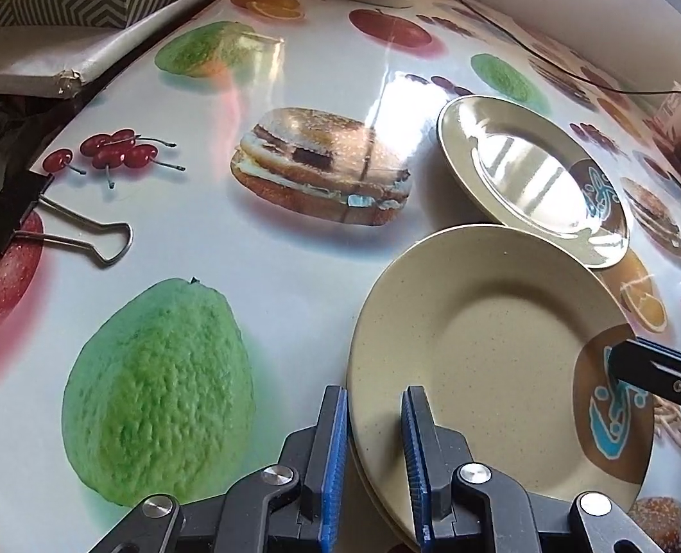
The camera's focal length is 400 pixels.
Work out how far the point at (413, 334) is from the camera's viewpoint. Report lengths in mm. Just the number.
137
Which is at less depth: the point at (311, 121) or the point at (307, 453)?
point at (307, 453)
Is it the case that the point at (144, 368) lies farther from the camera than the point at (262, 166)?
Nope.
Work out how far the point at (77, 120) is from the camera's viewpoint. Report lengths in mm. Just the number.
185
Straight-line distance, the point at (77, 120) to the point at (219, 551)? Report lengths in mm. Just the number.
237
Need depth of the point at (219, 551) from the camera. Report lengths in mm. Just the number.
53
Using depth, how far is the point at (413, 334) from the point at (144, 368)? Report lengths in mm. Just the number.
100
